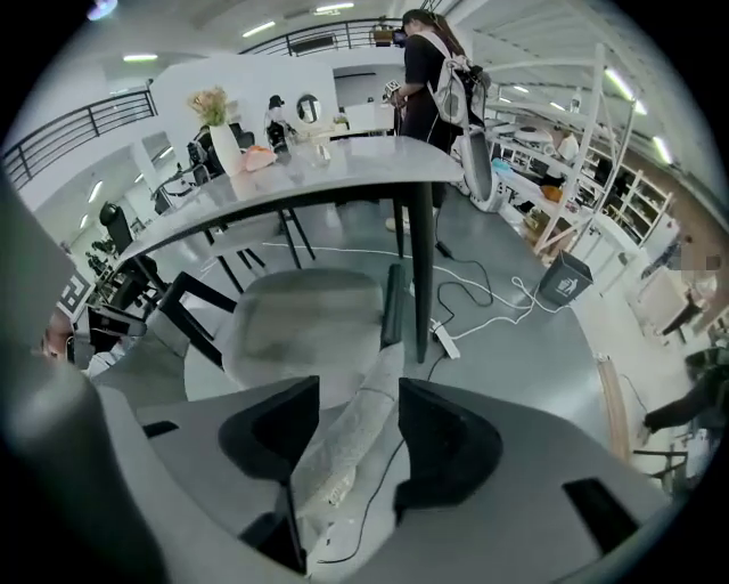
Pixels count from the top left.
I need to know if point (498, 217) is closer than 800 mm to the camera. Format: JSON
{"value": false}
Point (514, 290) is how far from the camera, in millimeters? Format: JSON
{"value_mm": 869}
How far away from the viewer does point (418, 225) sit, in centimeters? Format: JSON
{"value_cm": 28.3}
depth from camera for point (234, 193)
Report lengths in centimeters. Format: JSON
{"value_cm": 24.3}
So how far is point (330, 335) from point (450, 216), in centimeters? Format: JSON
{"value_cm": 163.4}
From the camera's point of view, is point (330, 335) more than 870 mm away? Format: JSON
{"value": false}
